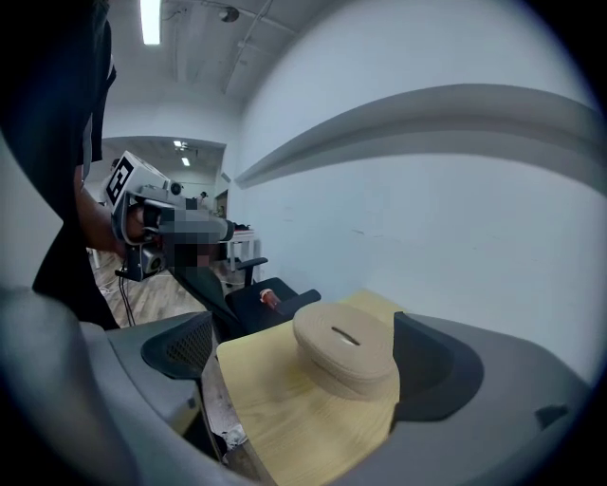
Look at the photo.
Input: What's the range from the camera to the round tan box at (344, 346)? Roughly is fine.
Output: 0.22 m
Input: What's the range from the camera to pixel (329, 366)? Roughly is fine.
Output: 0.20 m
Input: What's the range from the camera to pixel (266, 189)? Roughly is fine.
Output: 1.39 m
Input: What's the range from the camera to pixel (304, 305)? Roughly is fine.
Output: 0.63 m
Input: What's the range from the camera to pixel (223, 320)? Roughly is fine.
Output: 0.49 m
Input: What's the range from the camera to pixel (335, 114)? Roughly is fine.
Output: 0.48 m
